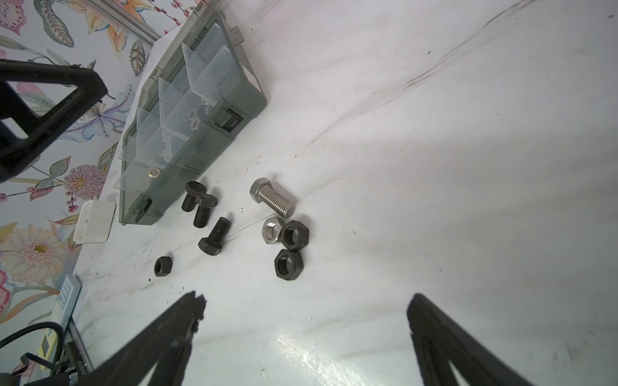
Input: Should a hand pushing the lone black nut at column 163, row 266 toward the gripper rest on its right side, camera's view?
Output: no
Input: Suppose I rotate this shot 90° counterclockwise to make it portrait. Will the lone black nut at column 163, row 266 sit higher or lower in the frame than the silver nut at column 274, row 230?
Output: lower
